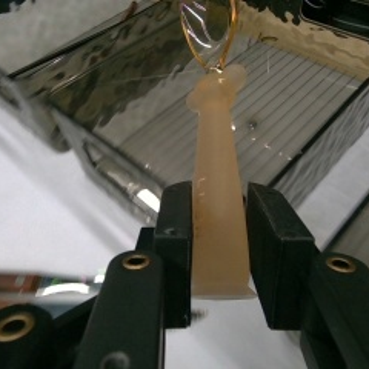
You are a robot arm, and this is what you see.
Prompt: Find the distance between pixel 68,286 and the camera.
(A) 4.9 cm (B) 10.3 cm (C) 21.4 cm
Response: C

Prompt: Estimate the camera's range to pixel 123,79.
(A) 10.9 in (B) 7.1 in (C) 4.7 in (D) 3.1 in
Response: A

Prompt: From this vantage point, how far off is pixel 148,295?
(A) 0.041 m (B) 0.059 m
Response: B

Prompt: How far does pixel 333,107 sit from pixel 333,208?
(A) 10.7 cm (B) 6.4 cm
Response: A

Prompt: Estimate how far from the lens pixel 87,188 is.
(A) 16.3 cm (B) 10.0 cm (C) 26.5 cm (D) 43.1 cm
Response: C

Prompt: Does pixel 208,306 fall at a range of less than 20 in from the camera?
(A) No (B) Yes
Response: B

